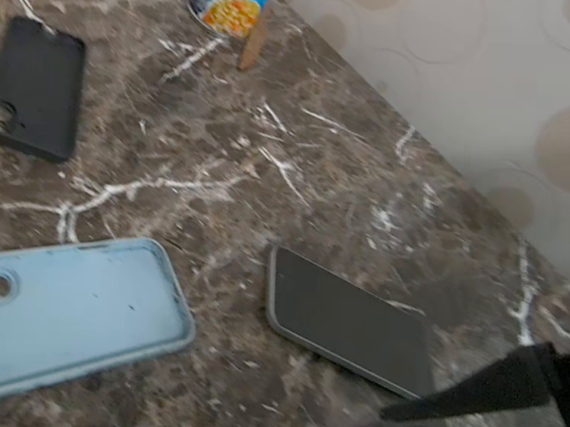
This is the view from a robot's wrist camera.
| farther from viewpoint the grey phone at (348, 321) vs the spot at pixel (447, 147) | The spot at pixel (447, 147) |
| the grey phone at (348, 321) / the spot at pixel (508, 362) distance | 173 mm |
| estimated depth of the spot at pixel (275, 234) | 451 mm |
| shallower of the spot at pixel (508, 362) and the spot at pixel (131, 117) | The spot at pixel (508, 362) |
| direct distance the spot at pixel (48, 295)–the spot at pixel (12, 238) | 44 mm |
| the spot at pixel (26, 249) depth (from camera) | 292 mm |
